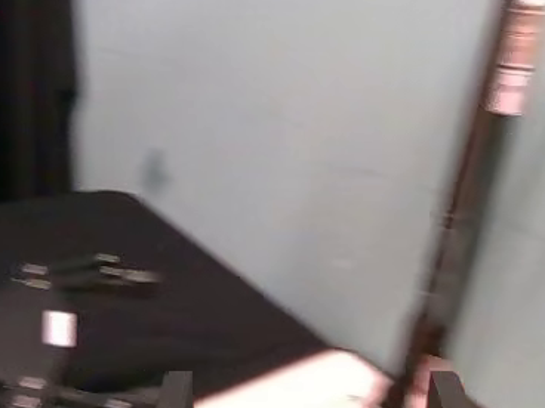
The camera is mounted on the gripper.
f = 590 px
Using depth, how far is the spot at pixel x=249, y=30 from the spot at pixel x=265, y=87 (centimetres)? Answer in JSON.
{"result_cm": 6.3}

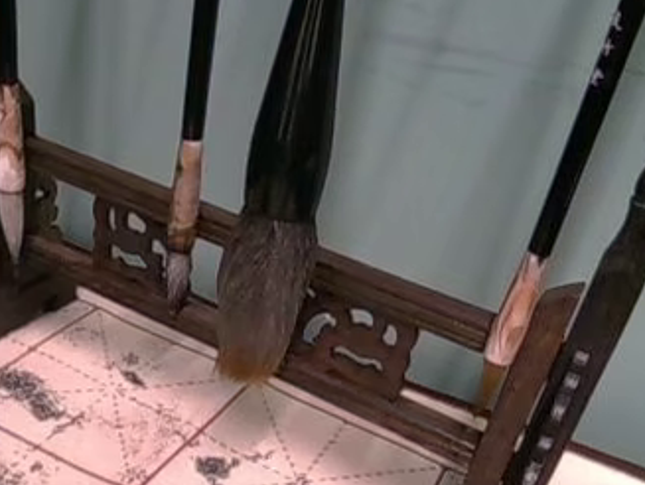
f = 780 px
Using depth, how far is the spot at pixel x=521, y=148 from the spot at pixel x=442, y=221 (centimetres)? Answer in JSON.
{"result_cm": 4.8}

